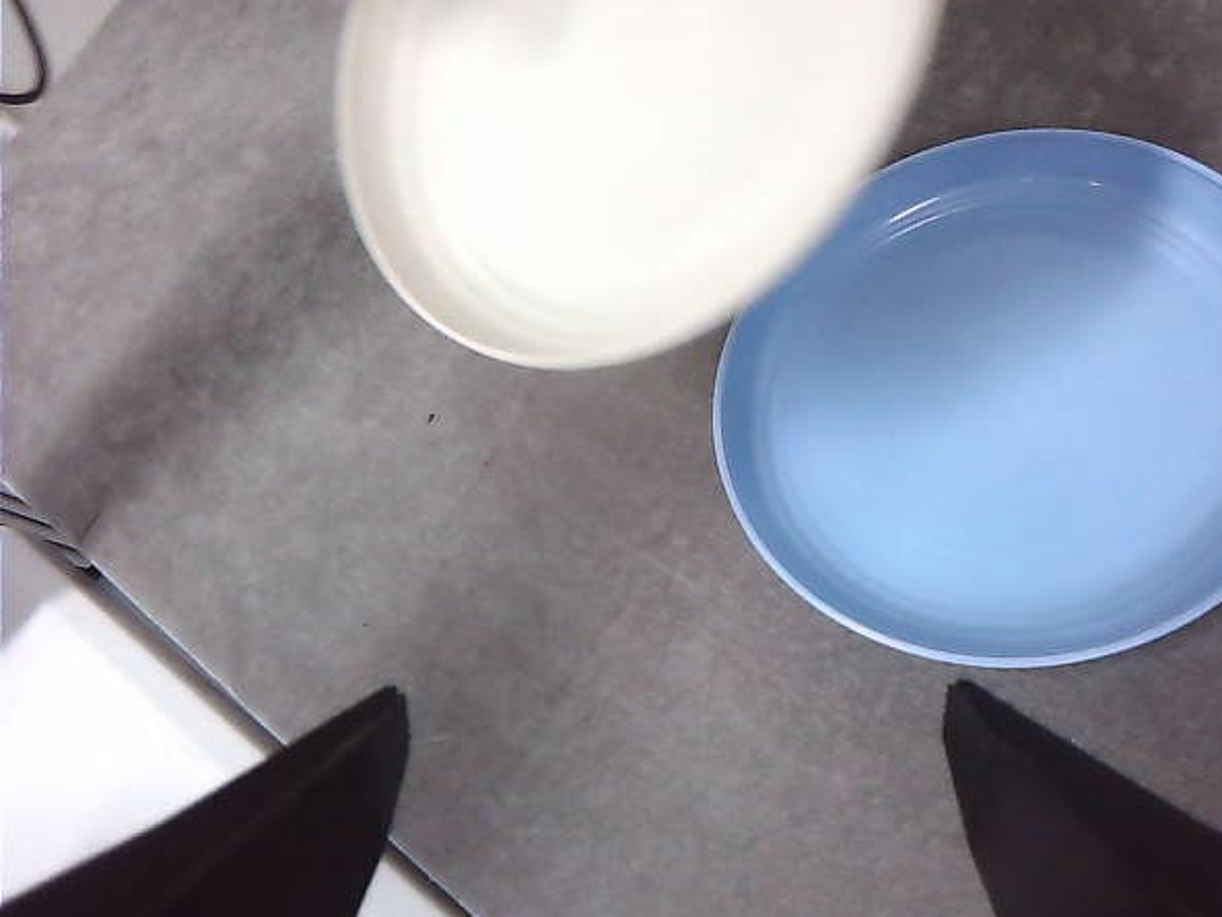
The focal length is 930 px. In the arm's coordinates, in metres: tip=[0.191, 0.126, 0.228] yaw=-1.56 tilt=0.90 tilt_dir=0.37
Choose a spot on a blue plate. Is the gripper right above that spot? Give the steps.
Blue plate: pixel (1019, 417)
Where the gripper would land: (934, 854)
Offset right in the picture ≈ 0.048 m
Offset up in the picture ≈ 0.141 m
Picture right, in the arm's axes = (cos(yaw), sin(yaw)) = (cos(-1.56), sin(-1.56)) = (0.011, -1.000)
Picture up, in the arm's axes = (-sin(yaw), cos(yaw)) = (1.000, 0.011)
Move = offset right × picture right + offset up × picture up = 0.048 × (0.011, -1.000) + 0.141 × (1.000, 0.011) = (0.142, -0.046) m
New position = tip + move = (0.191, 0.126) + (0.142, -0.046) = (0.333, 0.080) m
Length of the move = √(0.142² + (-0.046)²) = 0.149 m
Lined up (within 0.02 m)? 0.149 ≥ 0.02, so no
